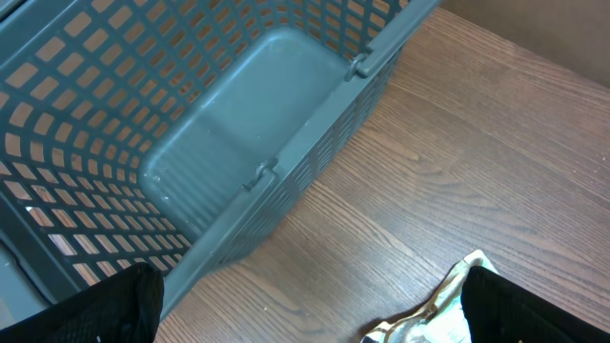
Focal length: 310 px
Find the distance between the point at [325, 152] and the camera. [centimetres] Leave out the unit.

34.9

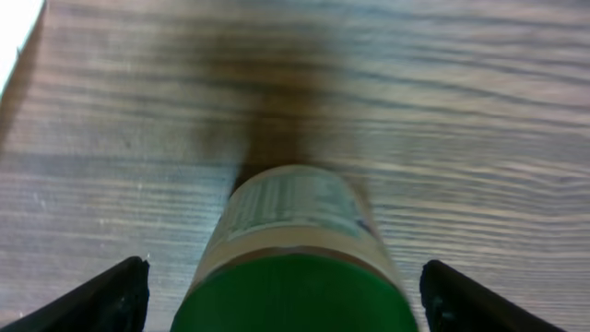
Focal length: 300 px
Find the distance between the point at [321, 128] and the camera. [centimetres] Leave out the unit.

12.2

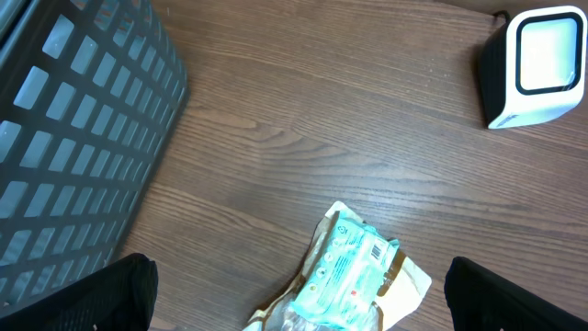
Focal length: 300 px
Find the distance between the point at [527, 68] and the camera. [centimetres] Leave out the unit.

34.0

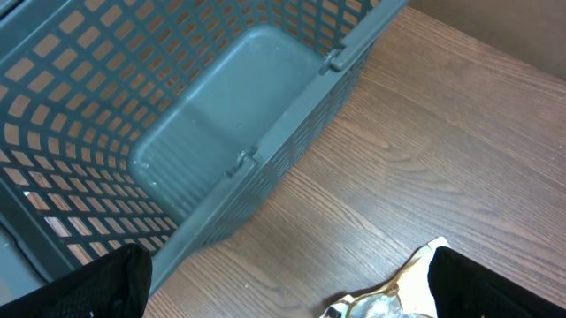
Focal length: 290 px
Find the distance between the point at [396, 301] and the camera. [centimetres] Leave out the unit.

40.8

